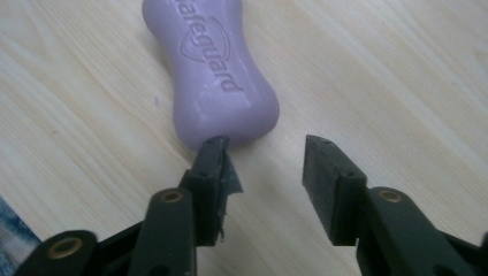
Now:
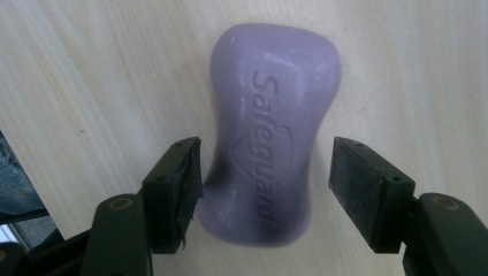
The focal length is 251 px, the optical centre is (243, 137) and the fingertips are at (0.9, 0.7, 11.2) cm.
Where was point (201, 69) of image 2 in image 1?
[142, 42]
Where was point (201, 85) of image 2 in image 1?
[148, 54]
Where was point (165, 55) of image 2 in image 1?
[111, 45]
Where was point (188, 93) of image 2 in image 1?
[139, 64]
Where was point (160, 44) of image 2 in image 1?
[104, 38]
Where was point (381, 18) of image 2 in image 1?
out of view
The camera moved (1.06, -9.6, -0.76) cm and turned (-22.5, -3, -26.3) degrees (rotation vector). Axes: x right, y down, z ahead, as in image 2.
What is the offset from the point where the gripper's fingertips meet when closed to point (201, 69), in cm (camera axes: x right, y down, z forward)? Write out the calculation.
In image 1: (142, 42)
Lens distortion: small
Corrected for the turn = (142, 42) rotated by (22.5, 3, 26.3) degrees = (222, -141)
Shift in y = -141 - 69 = -210 px
Pixels from centre = -141 - 137 = -278 px
Depth = (focal length × move down - pixels from centre × move ahead) / shift = (251 × (-9.6) - (-278) × (-0.76)) / (-210) = (-2409.6 - 211.28) / (-210) = -2620.88 / (-210) = 12.5 cm
Right of the camera = (x - centre x) × depth / focal length = (201 - 243) × 12.5 / 251 = -2.1 cm
Down from the camera = (y - centre y) × depth / focal length = (69 - 137) × 12.5 / 251 = -3.4 cm
Offset = (right, down, depth) - fingertips = (-2.1, -3.4, 12.5) - (0.9, 0.7, 11.2) = (-3.0, -4.1, 1.3) cm
Between the fingers? no
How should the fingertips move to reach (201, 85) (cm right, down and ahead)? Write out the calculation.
In image 1: (148, 54)
Lens distortion: small
Corrected for the turn = (148, 54) rotated by (22.5, 3, 26.3) degrees = (223, -118)
Shift in y = -118 - 85 = -203 px
Pixels from centre = -118 - 137 = -255 px
Depth = (focal length × move down - pixels from centre × move ahead) / shift = (251 × (-9.6) - (-255) × (-0.76)) / (-203) = (-2409.6 - 193.8) / (-203) = -2603.4 / (-203) = 12.8 cm
Right of the camera = (x - centre x) × depth / focal length = (201 - 243) × 12.8 / 251 = -2.1 cm
Down from the camera = (y - centre y) × depth / focal length = (85 - 137) × 12.8 / 251 = -2.7 cm
Offset = (right, down, depth) - fingertips = (-2.1, -2.7, 12.8) - (0.9, 0.7, 11.2) = (-3.0, -3.4, 1.6) cm
Between the fingers? no
